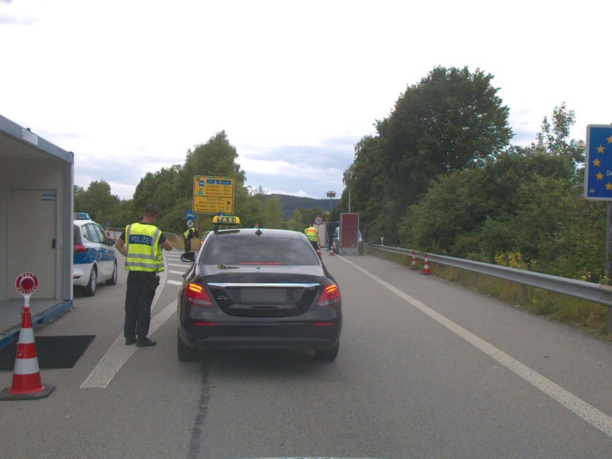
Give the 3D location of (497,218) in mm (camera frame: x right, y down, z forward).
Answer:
(7142, -405, 23642)

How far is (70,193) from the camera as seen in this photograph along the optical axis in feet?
38.1

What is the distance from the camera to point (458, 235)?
2348cm

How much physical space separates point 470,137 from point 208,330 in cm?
3799

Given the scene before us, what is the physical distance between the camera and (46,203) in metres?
11.7

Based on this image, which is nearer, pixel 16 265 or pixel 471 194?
pixel 16 265

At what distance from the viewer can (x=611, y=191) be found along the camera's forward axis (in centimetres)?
1323

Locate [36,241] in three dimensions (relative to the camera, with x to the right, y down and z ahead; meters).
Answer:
(-5.07, 0.21, 11.67)

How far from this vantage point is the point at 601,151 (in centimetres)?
1325

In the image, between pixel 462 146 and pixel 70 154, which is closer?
pixel 70 154

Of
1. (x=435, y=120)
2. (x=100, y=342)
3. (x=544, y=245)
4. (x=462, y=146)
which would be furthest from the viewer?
(x=435, y=120)

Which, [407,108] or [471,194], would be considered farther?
[407,108]

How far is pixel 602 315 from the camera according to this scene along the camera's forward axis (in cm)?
1088

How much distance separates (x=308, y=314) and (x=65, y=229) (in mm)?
7078

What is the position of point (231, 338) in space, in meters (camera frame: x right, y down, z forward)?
(-0.73, 1.02, 6.17)

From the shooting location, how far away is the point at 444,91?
136 ft

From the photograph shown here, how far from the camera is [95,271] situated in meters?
13.8

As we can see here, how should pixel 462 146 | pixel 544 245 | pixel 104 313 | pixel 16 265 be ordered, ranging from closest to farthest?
pixel 104 313, pixel 16 265, pixel 544 245, pixel 462 146

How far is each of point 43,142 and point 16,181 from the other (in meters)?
2.49

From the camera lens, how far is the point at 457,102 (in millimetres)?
40270

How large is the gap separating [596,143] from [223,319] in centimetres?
1019

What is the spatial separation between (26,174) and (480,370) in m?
8.87

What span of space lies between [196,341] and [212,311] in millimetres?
326
